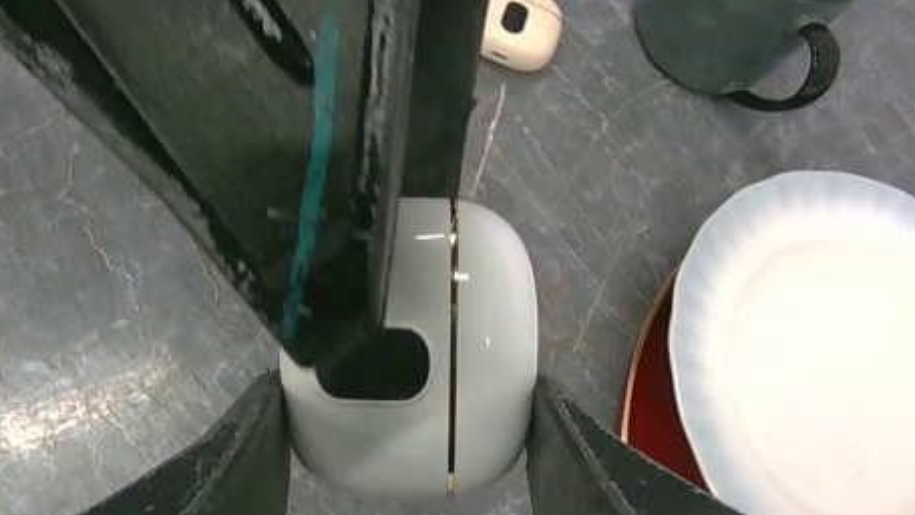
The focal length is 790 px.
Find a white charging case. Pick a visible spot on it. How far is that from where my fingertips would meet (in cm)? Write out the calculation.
Where the fingertips would meet: pixel (414, 399), depth ≈ 14.9 cm
White charging case: pixel (489, 318), depth ≈ 12.9 cm
Ahead = object depth - fingertip depth = 12.9 - 14.9 = -2.0 cm
Right of the fingertips ≈ 1.3 cm
Down from the fingertips ≈ -1.6 cm
Straight-line distance = sqrt(ahead^2 + right^2 + down^2) = sqrt((-2.0)^2 + 1.3^2 + (-1.6)^2) = 2.9 cm
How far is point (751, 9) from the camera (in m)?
0.37
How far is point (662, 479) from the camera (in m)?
0.10
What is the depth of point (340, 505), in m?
0.32
